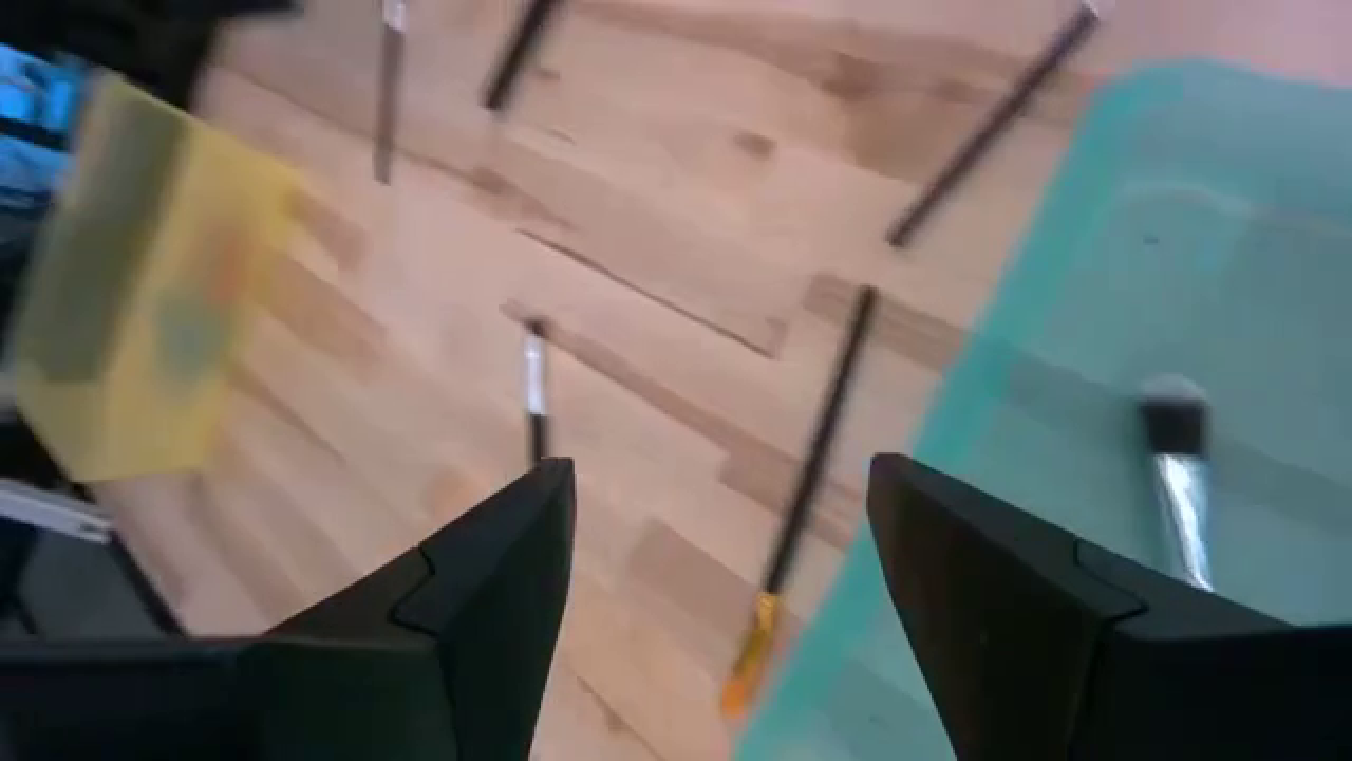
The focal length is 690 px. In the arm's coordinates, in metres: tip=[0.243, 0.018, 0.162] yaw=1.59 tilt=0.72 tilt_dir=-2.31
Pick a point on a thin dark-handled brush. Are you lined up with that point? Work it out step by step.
Thin dark-handled brush: at (753, 658)
Where the gripper would land if lowered straight down: (949, 471)
Error right in the picture ≈ -0.079 m
Error up in the picture ≈ -0.078 m
Picture right, in the arm's axes = (cos(yaw), sin(yaw)) = (cos(1.59), sin(1.59)) = (-0.019, 1.000)
Picture up, in the arm's axes = (-sin(yaw), cos(yaw)) = (-1.000, -0.019)
Move = error right × picture right + error up × picture up = -0.079 × (-0.019, 1.000) + (-0.078) × (-1.000, -0.019) = (0.080, -0.078) m
Goal = tip + move = (0.243, 0.018) + (0.080, -0.078) = (0.323, -0.060) m
Distance to move = √(0.080² + (-0.078)²) = 0.112 m
Lined up (within 0.02 m)? 0.112 ≥ 0.02, so no
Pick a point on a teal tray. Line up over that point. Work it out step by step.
Teal tray: at (1179, 271)
Where the gripper would land if lowered straight down: (949, 471)
Error right in the picture ≈ 0.075 m
Error up in the picture ≈ 0.068 m
Picture right, in the arm's axes = (cos(yaw), sin(yaw)) = (cos(1.59), sin(1.59)) = (-0.019, 1.000)
Picture up, in the arm's axes = (-sin(yaw), cos(yaw)) = (-1.000, -0.019)
Move = error right × picture right + error up × picture up = 0.075 × (-0.019, 1.000) + 0.068 × (-1.000, -0.019) = (-0.069, 0.074) m
Goal = tip + move = (0.243, 0.018) + (-0.069, 0.074) = (0.174, 0.092) m
Distance to move = √((-0.069)² + 0.074²) = 0.101 m
Lined up to begin with (within 0.02 m)? 0.101 ≥ 0.02, so no
